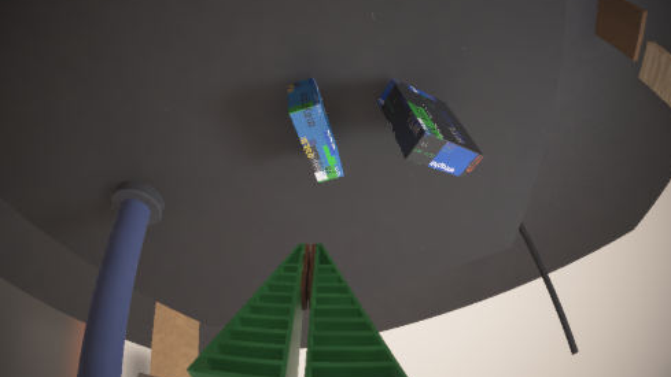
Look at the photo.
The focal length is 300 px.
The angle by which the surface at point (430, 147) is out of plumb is 90 deg.
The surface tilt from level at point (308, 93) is 90 deg.
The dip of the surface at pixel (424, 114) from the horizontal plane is 90 deg.
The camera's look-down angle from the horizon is 42 deg.
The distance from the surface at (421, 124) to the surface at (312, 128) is 10.7 cm.
